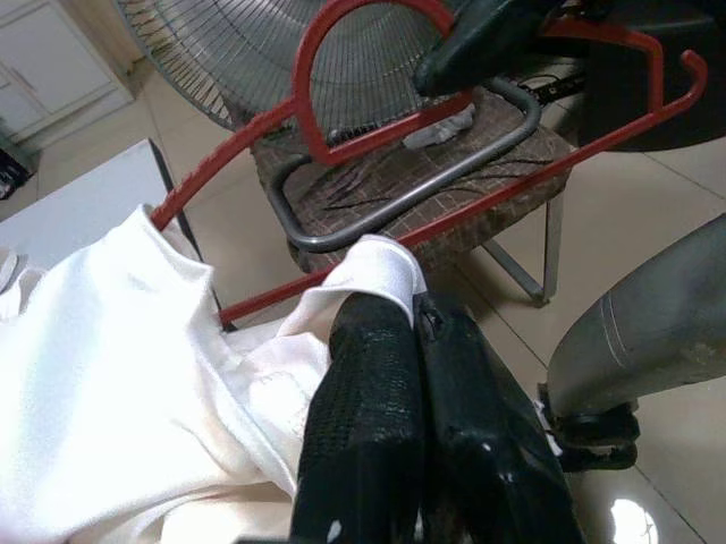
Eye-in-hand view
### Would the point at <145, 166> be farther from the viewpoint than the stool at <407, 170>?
No.

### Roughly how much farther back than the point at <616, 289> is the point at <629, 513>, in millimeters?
312 mm.

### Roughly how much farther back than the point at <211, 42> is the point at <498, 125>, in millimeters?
248 mm.

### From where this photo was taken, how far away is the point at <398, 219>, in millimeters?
653 mm.

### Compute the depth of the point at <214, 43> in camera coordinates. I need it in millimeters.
467 mm.

